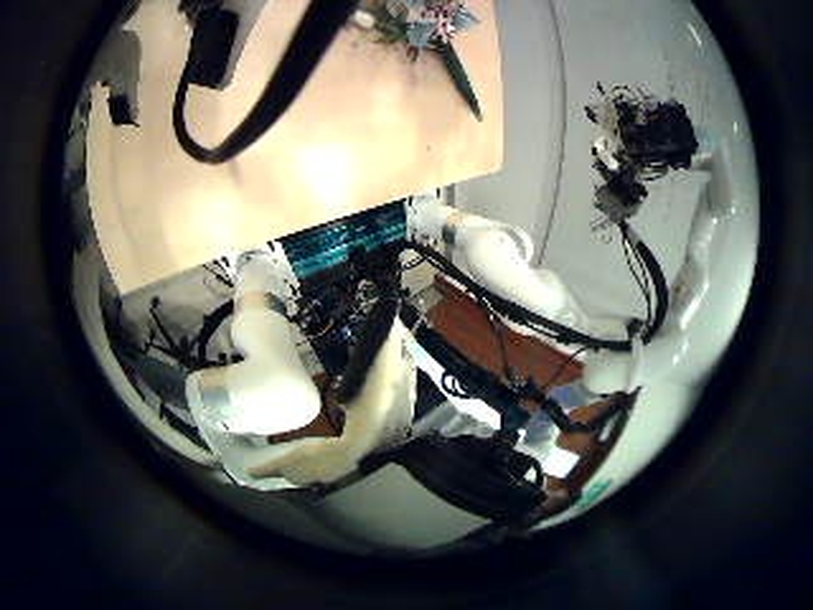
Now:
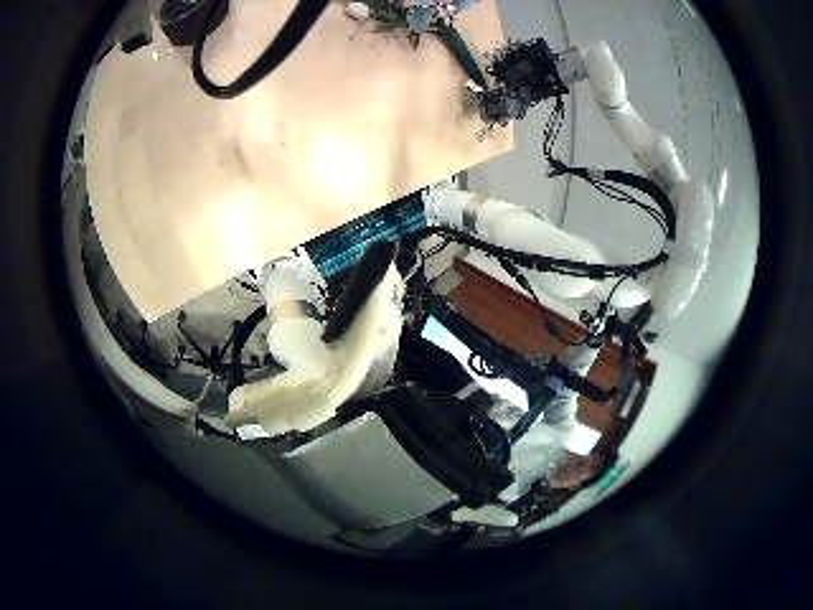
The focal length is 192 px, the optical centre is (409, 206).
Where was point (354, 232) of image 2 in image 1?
[332, 234]
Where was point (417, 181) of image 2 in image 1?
[401, 192]
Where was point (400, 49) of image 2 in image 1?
[398, 61]
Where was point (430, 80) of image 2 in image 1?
[424, 93]
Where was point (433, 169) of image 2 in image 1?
[418, 181]
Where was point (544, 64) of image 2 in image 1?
moved
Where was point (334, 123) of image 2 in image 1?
[325, 124]
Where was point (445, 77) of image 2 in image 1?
[439, 92]
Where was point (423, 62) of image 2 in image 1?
[418, 76]
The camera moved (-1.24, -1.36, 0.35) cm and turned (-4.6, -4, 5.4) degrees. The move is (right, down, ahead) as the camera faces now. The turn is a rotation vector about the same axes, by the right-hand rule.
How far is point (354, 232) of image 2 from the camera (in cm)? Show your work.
Same point in image 1: (332, 234)
Lens distortion: small
With the camera's turn undone = (332, 234) rotated by (4.6, 4, -5.4) degrees = (350, 224)
Shift in y = 224 - 232 = -8 px, too small to triangulate
Estimated depth ~ 45.4 cm
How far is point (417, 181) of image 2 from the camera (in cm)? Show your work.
Same point in image 1: (401, 192)
Lens distortion: small
With the camera's turn undone = (401, 192) rotated by (4.6, 4, -5.4) degrees = (412, 177)
Shift in x = 412 - 417 = -5 px, too small to triangulate
Estimated depth ~ 45.9 cm
